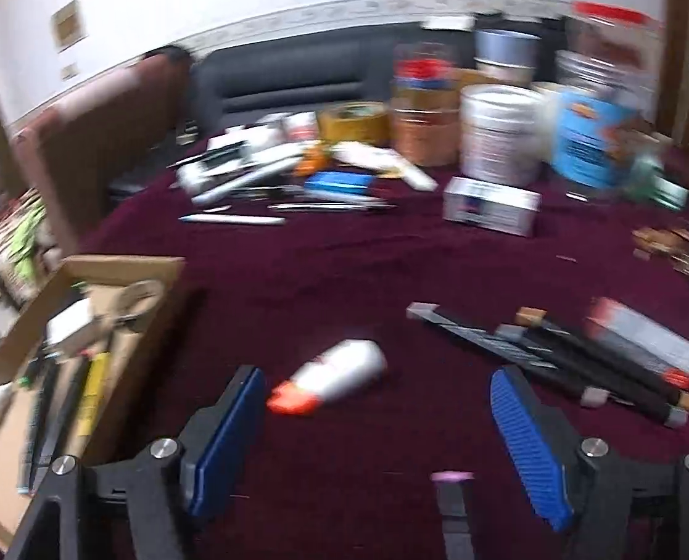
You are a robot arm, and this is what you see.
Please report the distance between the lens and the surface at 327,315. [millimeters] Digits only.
305
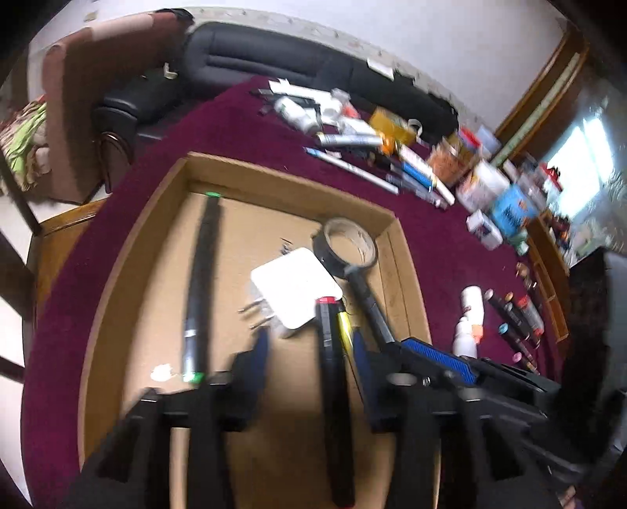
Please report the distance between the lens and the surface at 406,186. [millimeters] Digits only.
346
